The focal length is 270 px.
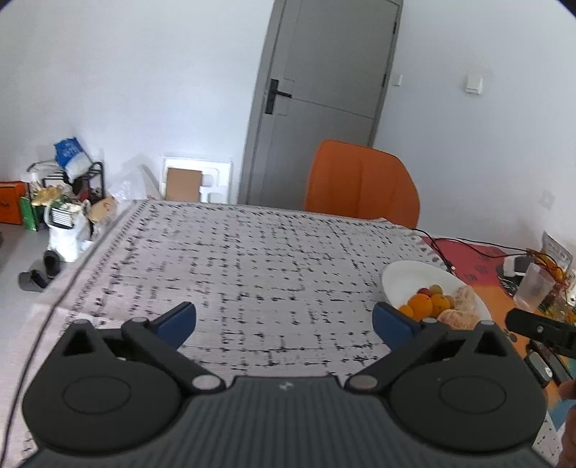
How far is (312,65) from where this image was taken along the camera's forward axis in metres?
1.466

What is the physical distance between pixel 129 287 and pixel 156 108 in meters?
1.596

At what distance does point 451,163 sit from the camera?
3.512 feet

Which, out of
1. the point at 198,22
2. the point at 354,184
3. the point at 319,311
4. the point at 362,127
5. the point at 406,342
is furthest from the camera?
the point at 362,127

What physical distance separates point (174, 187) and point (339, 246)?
1.474 meters

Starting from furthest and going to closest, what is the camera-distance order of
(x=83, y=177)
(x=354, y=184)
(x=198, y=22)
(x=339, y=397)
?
(x=83, y=177) > (x=198, y=22) > (x=354, y=184) > (x=339, y=397)

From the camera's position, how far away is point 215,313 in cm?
30.6

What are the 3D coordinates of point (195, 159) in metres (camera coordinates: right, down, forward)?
(-0.602, -0.539, 1.656)

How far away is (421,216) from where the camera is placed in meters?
1.296

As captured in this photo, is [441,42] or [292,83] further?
[292,83]

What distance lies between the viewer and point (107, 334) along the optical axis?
0.077 metres

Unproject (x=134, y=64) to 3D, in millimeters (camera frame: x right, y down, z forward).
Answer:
(-978, -1135, 1245)

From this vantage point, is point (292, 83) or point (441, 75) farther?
point (292, 83)

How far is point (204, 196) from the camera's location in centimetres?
176.3

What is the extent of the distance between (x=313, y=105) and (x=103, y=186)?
1.587 metres

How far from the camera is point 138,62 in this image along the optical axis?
4.082 ft

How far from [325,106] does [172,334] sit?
1813 mm

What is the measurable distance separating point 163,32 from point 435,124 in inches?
67.67

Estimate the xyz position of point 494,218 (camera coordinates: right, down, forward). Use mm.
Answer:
(830, -88, 828)

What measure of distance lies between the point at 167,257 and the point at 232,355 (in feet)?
0.642

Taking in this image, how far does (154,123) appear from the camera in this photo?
1.486m

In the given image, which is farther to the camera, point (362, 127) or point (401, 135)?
point (362, 127)

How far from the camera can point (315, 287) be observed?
0.386 metres
